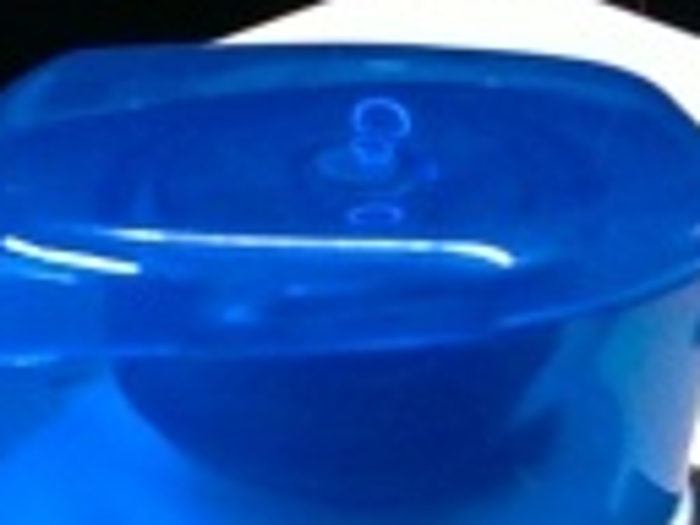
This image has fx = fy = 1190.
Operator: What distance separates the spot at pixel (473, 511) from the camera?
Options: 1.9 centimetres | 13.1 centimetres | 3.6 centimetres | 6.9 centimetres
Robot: 6.9 centimetres
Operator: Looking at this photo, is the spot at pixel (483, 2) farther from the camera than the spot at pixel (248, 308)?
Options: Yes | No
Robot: Yes
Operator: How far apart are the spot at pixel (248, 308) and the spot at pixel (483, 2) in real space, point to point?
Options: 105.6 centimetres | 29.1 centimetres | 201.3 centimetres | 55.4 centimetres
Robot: 55.4 centimetres
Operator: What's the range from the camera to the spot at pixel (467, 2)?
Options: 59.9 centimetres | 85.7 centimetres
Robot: 59.9 centimetres
